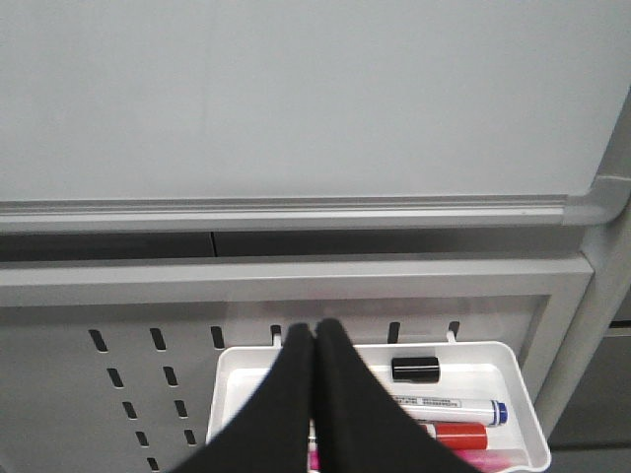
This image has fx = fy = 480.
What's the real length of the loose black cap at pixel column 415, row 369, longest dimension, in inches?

1.2

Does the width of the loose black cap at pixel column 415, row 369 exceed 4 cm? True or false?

false

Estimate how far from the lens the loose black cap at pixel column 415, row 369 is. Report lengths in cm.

32.5

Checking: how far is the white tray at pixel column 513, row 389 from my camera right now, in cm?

30.9

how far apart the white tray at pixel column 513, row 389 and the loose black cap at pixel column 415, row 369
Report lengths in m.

0.061

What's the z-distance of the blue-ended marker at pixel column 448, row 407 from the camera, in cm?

30.3

